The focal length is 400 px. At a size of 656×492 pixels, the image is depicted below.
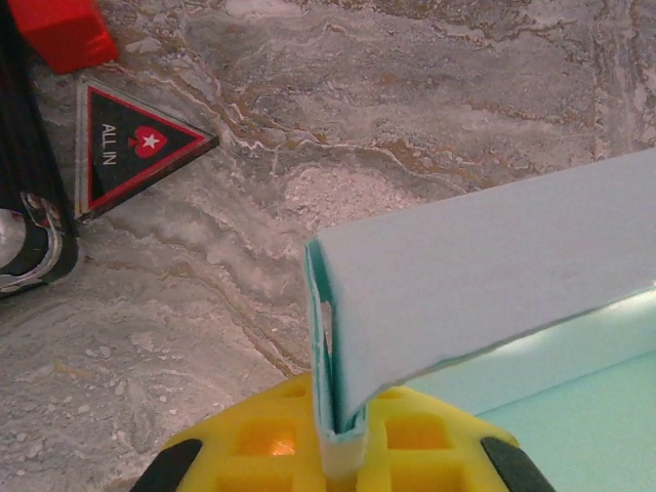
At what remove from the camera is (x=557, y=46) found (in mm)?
228

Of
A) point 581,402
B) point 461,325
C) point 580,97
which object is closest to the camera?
point 461,325

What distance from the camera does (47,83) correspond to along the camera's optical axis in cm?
18.7

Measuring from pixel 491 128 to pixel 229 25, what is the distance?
0.483 ft

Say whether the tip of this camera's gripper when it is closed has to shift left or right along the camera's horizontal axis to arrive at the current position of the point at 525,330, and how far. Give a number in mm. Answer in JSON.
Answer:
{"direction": "right", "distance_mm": 27}

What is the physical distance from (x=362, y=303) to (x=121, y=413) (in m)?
0.150

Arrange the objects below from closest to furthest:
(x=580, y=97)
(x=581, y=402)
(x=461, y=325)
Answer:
1. (x=461, y=325)
2. (x=581, y=402)
3. (x=580, y=97)

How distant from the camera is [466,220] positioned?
0.266 feet

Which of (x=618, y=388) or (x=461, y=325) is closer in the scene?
(x=461, y=325)

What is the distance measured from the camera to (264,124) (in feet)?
0.649

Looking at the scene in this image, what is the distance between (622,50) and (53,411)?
345 mm

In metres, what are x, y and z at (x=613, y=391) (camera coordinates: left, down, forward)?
(-0.117, 0.060, 0.165)

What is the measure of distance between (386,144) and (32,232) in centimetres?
15.3

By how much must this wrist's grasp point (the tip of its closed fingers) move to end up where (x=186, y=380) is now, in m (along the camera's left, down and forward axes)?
(0.065, 0.023, 0.079)

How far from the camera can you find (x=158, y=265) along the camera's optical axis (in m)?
0.179

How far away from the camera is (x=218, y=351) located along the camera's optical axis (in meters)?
0.176

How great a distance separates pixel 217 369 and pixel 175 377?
1.8cm

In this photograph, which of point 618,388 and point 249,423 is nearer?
point 249,423

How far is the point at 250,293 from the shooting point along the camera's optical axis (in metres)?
0.182

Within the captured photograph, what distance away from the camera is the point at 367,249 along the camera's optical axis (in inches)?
3.02

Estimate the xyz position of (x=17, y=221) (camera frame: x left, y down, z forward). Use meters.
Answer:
(0.098, -0.008, 0.124)

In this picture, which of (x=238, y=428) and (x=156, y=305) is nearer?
(x=238, y=428)

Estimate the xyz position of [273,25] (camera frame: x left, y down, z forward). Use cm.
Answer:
(3.1, -11.6, 20.9)

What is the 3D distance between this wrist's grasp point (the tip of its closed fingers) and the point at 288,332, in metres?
0.091

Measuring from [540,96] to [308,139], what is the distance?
13.2 cm

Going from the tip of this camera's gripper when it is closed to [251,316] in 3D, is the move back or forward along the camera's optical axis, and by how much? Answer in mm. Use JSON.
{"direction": "forward", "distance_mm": 88}

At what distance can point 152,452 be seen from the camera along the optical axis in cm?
16.5
